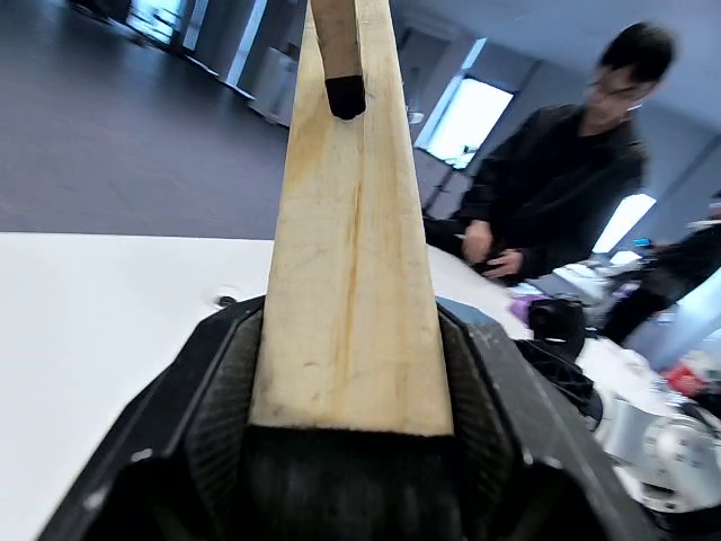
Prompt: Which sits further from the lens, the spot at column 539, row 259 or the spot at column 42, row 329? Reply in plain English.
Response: That's the spot at column 539, row 259.

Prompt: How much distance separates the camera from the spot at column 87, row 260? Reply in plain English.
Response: I'd say 14.6 in.

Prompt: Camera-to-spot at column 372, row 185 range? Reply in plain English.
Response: Maybe 3.8 in.

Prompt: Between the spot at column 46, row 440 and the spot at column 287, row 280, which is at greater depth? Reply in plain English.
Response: The spot at column 46, row 440 is the farther one.

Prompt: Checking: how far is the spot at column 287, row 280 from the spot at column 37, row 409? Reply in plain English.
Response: Straight line: 10.8 in.

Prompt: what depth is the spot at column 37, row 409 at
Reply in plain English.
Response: Depth: 9.4 in.

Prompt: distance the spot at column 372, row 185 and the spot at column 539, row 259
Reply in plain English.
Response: Just about 44.0 in.

